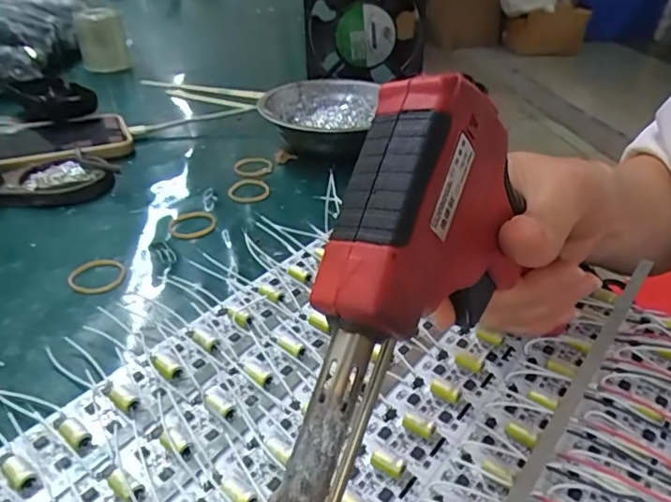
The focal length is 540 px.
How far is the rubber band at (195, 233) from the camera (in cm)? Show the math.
Edges: (168, 230), (216, 221)
True size ≈ 3.2 cm
Apparent size = √((216 − 168)² + (230 − 221)²) = 49 px
Depth = focal length × true size ÷ apparent size = 540 × 3.2 ÷ 49 = 35.3 cm
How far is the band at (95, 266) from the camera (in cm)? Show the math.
Edges: (67, 283), (127, 270)
True size ≈ 3.6 cm
Apparent size = √((127 − 67)² + (283 − 270)²) = 61 px
Depth = focal length × true size ÷ apparent size = 540 × 3.6 ÷ 61 = 31.9 cm
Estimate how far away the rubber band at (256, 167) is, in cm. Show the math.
Edges: (233, 167), (273, 167)
True size ≈ 3.2 cm
Apparent size = 273 − 233 = 40 px
Depth = focal length × true size ÷ apparent size = 540 × 3.2 ÷ 40 = 43.2 cm
